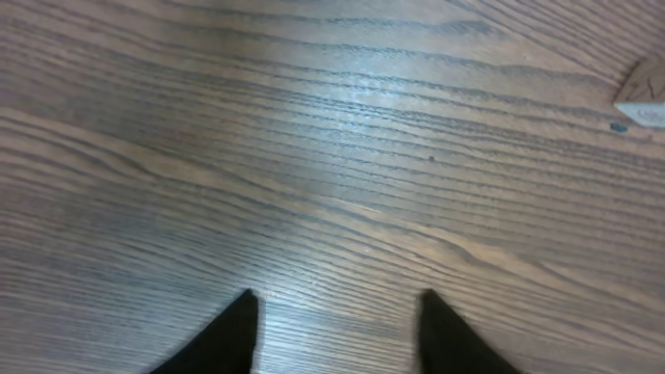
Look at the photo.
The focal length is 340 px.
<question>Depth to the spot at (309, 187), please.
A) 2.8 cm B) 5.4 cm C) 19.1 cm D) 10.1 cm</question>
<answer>C</answer>
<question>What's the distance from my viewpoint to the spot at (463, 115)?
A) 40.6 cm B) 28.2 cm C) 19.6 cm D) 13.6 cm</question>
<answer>C</answer>
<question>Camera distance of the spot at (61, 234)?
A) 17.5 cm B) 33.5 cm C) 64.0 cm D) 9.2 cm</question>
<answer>A</answer>
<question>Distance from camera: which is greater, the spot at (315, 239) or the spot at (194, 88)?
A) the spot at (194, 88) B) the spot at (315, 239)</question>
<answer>B</answer>
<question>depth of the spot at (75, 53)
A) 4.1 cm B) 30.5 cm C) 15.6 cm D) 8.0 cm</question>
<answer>C</answer>
